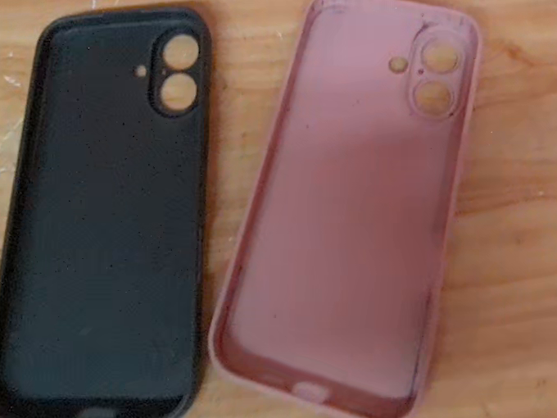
**Question:** From end to end, how long is the matte case at (324, 319)?
A. 15.1 cm B. 24.0 cm
**Answer:** A

**Question:** how wide is the matte case at (324, 319), more than 3 cm?
A. No B. Yes
**Answer:** B

**Question:** How far into the scene is the matte case at (324, 319), counting from the camera?
A. 19.5 cm B. 83.9 cm C. 173.9 cm D. 40.5 cm
**Answer:** A

